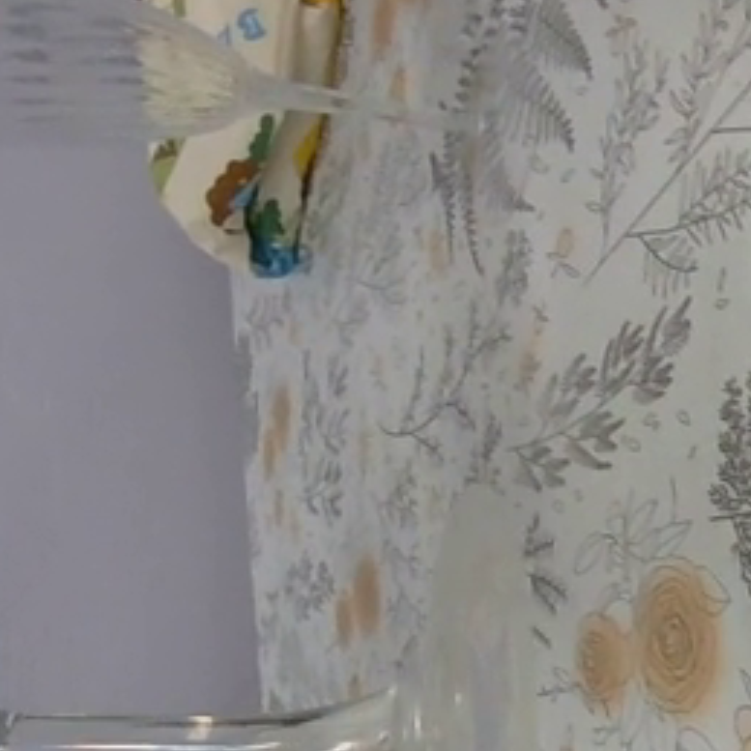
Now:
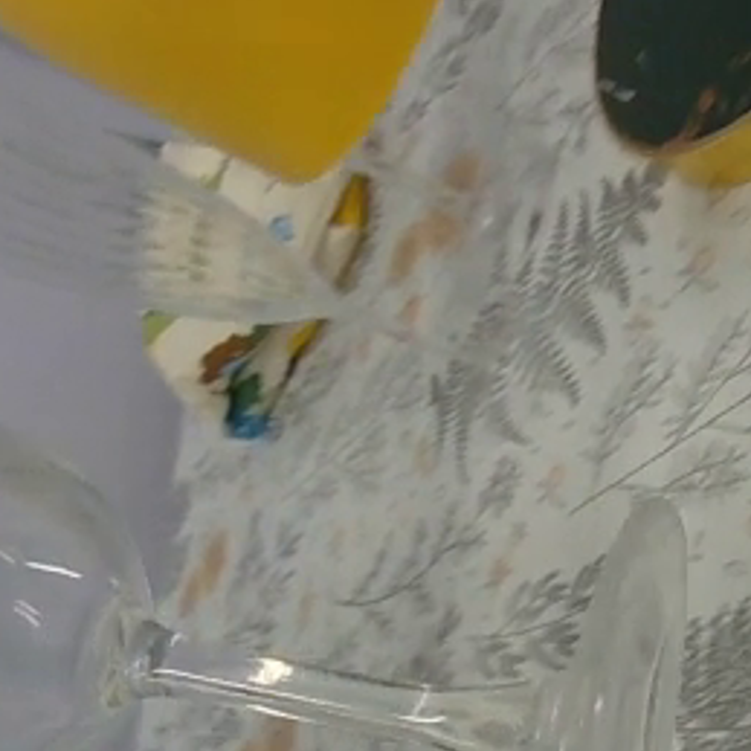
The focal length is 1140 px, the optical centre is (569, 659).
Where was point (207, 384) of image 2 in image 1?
[220, 223]
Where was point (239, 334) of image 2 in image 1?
[238, 160]
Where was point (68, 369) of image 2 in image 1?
[107, 243]
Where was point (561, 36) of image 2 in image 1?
out of view
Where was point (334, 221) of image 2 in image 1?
[306, 1]
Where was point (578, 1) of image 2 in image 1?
out of view
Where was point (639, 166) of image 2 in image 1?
out of view
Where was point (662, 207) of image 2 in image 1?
out of view
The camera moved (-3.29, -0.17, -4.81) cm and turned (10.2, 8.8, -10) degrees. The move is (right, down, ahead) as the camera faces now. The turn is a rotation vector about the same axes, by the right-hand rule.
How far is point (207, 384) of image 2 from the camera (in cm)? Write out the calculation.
In image 1: (220, 223)
Lens distortion: small
With the camera's turn undone = (220, 223) rotated by (-10.2, -8.8, 10) degrees = (110, 358)
Disparity in x = 110 − 207 = -97 px
Pixels from centre = 110 − 569 = -459 px
Depth = (focal length × move right − pixels from centre × move ahead) / disparity = (1140 × (-3.29) − (-459) × (-4.81)) / (-97) = (-3750.6 − 2207.79) / (-97) = -5958.39 / (-97) = 61.4 cm
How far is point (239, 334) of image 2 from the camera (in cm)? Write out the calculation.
In image 1: (238, 160)
Lens distortion: small
With the camera's turn undone = (238, 160) rotated by (-10.2, -8.8, 10) degrees = (142, 304)
Disparity in x = 142 − 239 = -97 px
Pixels from centre = 142 − 569 = -427 px
Depth = (focal length × move right − pixels from centre × move ahead) / disparity = (1140 × (-3.29) − (-427) × (-4.81)) / (-97) = (-3750.6 − 2053.87) / (-97) = -5804.47 / (-97) = 59.8 cm
